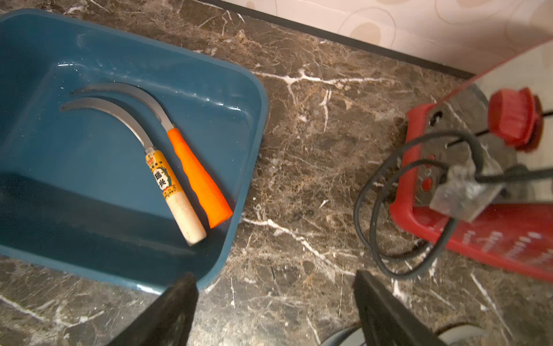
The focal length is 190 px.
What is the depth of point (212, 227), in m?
0.246
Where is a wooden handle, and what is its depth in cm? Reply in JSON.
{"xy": [183, 212], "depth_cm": 24.0}
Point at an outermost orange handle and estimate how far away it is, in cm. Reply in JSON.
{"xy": [212, 199], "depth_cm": 24.9}
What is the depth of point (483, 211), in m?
0.168
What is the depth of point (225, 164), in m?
0.275
